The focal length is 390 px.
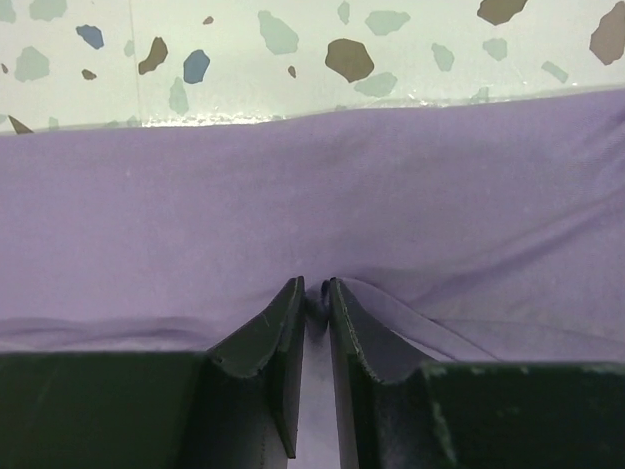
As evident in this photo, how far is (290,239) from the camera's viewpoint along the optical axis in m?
0.18

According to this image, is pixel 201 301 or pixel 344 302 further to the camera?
pixel 201 301

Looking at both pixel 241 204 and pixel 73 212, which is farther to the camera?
pixel 73 212

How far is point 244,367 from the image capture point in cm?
7.0

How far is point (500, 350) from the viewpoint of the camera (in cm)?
16.5

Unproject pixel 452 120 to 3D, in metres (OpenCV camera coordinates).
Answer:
(0.054, -0.044, 0.150)

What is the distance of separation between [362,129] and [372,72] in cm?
2.7

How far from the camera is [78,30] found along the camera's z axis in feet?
0.63

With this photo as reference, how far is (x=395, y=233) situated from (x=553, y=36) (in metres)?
0.10

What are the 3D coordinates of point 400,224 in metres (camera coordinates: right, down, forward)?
(0.037, -0.004, 0.163)

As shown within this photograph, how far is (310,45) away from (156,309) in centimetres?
14.9

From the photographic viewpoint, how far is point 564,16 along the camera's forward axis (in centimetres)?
14.6

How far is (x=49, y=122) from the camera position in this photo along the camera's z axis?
20.4cm

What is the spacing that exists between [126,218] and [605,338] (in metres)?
0.22

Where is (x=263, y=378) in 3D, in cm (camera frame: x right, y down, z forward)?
(-0.7, 2.1, 5.6)

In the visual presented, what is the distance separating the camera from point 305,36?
16.8 centimetres

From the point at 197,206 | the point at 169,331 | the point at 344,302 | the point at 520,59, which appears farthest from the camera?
the point at 169,331

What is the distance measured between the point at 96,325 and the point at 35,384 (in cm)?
21.1

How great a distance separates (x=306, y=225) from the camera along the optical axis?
0.17m

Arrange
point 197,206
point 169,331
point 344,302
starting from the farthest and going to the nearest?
point 169,331, point 197,206, point 344,302

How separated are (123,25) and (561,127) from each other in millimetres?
195

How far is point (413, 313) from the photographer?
172 mm

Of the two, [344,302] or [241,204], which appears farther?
[241,204]
